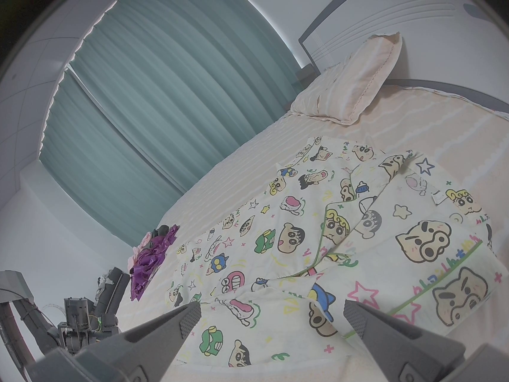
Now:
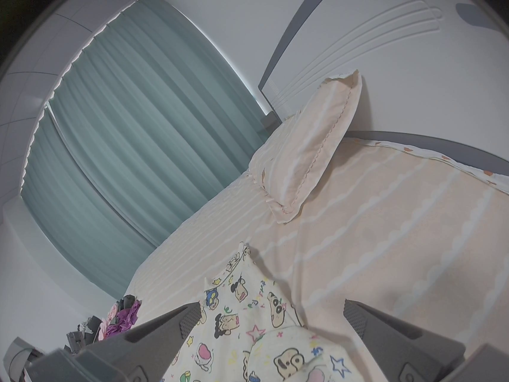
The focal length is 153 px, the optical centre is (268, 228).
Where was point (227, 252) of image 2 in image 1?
[290, 153]
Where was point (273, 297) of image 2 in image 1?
[359, 147]
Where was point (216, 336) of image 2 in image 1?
[304, 188]
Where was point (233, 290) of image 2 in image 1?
[314, 159]
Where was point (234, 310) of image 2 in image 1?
[319, 169]
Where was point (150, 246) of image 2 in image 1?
[177, 192]
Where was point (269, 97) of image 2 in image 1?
[310, 49]
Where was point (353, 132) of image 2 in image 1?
[392, 80]
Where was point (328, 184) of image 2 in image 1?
[378, 106]
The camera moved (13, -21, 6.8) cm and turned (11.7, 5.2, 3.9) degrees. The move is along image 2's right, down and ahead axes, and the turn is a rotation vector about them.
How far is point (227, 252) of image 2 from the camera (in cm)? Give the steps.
In image 1: (290, 153)
Lens distortion: too large to triangulate
Estimated depth ≈ 41.4 cm
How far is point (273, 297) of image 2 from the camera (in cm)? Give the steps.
In image 1: (359, 147)
Lens distortion: too large to triangulate
Estimated depth ≈ 21.4 cm
